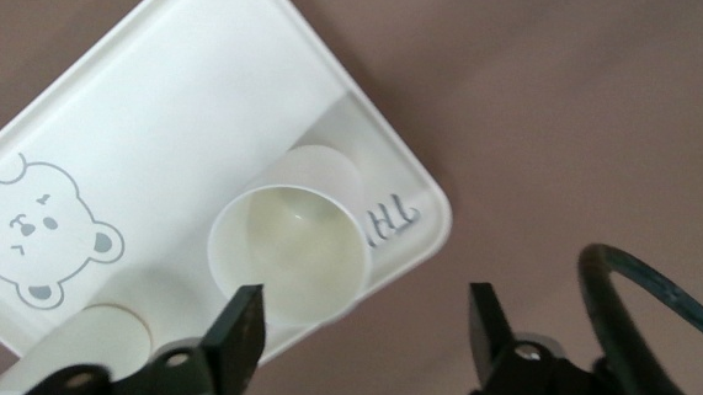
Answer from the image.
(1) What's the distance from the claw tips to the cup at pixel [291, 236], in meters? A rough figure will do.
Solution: 0.15 meters.
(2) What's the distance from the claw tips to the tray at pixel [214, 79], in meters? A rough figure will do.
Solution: 0.17 meters.
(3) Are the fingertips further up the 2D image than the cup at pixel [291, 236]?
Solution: No.
